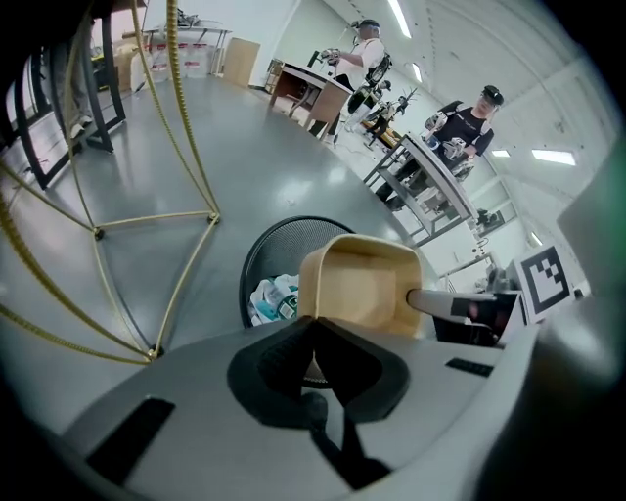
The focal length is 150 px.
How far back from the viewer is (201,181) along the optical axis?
0.45 m

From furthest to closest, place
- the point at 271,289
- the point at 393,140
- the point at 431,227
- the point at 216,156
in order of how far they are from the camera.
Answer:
the point at 393,140
the point at 431,227
the point at 216,156
the point at 271,289

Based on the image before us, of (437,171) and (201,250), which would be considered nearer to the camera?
(201,250)

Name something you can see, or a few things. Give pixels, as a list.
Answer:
- tan container (356, 283)

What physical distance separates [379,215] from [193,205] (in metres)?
0.95

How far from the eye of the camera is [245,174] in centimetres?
56.1

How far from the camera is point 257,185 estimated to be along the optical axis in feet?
1.84

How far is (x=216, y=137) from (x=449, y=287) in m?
2.26

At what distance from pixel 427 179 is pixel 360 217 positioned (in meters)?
0.65

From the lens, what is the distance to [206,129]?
58.4 cm

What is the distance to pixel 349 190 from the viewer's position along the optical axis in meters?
0.86

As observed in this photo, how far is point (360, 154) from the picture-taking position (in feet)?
7.81

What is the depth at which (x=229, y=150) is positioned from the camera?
0.58m

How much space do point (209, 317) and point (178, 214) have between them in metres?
0.32

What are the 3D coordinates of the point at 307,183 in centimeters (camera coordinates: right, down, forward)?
(-3.1, -32.4, 70.5)

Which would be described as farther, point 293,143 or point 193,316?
point 293,143

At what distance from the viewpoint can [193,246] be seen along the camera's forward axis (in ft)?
1.18

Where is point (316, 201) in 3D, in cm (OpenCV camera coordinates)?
(1.3, -22.0, 67.0)
